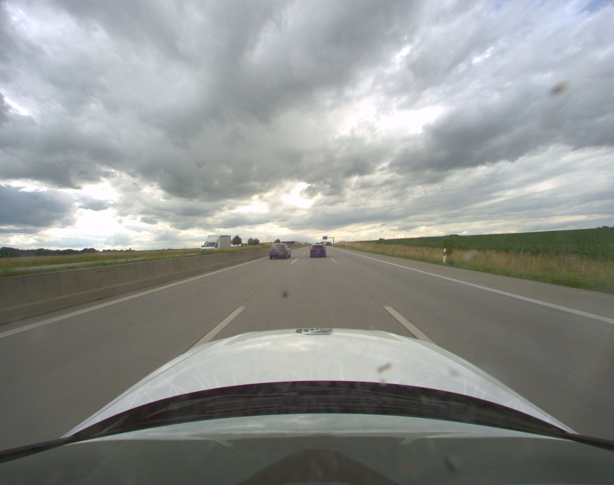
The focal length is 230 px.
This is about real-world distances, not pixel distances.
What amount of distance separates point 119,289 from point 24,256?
27.3m

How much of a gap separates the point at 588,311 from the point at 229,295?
8487 millimetres

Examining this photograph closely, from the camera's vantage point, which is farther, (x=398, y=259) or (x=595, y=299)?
(x=398, y=259)

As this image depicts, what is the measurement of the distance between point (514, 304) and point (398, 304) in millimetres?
2670

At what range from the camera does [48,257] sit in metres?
25.0

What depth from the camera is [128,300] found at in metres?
6.42

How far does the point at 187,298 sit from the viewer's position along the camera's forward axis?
6.53 meters

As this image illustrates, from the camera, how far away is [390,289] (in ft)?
24.5

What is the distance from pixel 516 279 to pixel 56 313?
1425 cm

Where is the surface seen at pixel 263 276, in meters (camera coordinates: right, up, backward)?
(-2.23, -1.63, -10.70)

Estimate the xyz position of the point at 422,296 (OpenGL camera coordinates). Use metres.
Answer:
(3.11, -1.53, -6.39)

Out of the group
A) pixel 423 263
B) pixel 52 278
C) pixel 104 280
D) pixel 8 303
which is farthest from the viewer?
pixel 423 263

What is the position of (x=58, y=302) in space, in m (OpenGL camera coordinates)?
(-6.11, -1.45, -5.54)

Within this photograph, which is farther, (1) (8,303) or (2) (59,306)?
(2) (59,306)

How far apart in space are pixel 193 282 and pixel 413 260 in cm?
1632

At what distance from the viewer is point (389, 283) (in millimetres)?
8481

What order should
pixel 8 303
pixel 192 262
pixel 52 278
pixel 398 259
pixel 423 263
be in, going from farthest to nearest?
1. pixel 398 259
2. pixel 423 263
3. pixel 192 262
4. pixel 52 278
5. pixel 8 303

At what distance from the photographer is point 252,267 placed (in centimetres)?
1480

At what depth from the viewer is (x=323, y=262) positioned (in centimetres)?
1779

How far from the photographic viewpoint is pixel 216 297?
674 cm

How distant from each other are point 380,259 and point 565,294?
14.2m

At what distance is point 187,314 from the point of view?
501 centimetres

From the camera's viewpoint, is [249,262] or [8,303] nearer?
[8,303]
